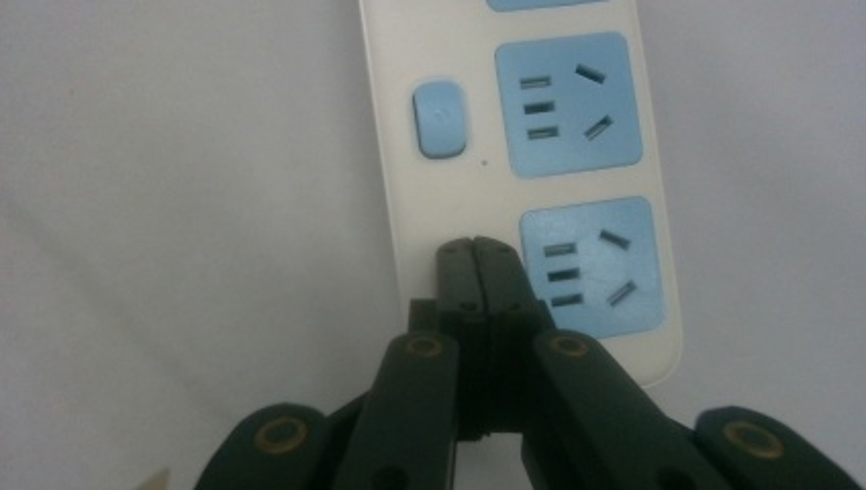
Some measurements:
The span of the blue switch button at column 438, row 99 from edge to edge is 0.01 meters.
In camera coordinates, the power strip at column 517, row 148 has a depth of 0.11 meters.
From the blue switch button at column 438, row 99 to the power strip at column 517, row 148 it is 0.02 meters.
